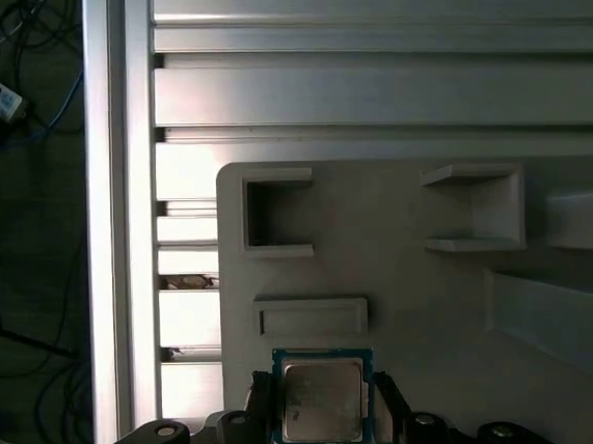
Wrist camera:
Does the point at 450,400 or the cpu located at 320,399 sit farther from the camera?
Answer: the point at 450,400
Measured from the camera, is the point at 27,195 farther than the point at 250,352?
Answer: yes
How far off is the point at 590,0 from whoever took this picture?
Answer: approx. 227 mm
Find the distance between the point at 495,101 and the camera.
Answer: approx. 226 mm
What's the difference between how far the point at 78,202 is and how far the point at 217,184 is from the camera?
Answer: approx. 833 mm
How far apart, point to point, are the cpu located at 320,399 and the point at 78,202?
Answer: approx. 1074 mm
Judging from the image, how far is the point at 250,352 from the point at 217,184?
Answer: approx. 91 mm
